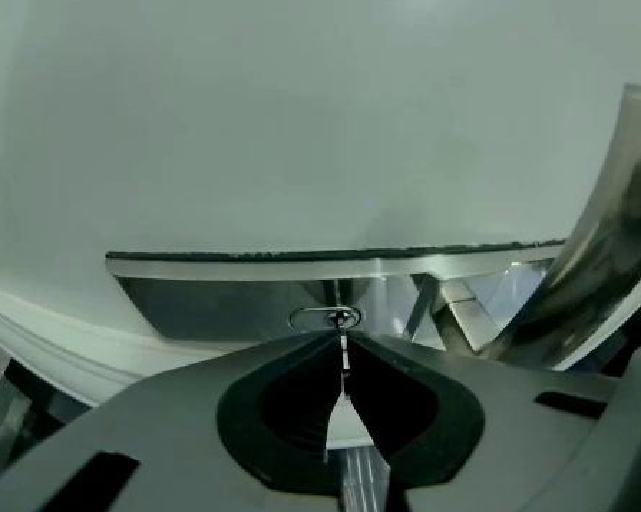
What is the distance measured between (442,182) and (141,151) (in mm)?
126

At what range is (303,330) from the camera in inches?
5.20

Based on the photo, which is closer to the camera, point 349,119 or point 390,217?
point 349,119

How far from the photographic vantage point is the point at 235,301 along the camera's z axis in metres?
0.106

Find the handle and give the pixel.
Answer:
(640, 194)

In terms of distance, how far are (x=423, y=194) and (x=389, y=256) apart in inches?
1.30

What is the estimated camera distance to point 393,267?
98mm

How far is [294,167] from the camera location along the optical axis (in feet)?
0.249

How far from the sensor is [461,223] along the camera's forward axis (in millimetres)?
95

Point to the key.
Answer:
(344, 370)

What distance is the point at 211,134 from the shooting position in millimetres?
66

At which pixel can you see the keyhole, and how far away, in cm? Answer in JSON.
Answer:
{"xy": [336, 319], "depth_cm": 12.6}

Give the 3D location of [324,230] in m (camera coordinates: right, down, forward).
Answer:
(0.002, -0.011, 0.094)

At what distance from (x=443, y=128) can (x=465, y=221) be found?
0.050 metres

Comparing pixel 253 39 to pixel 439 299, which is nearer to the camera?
pixel 253 39

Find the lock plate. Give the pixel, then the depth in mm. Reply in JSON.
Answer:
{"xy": [235, 301], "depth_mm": 106}

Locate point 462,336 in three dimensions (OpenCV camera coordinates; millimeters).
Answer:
(76, 46, 103)

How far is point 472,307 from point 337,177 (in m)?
0.095

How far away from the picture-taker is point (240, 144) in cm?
6.9

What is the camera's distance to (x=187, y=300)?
0.122m

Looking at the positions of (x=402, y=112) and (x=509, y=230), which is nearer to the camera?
(x=402, y=112)
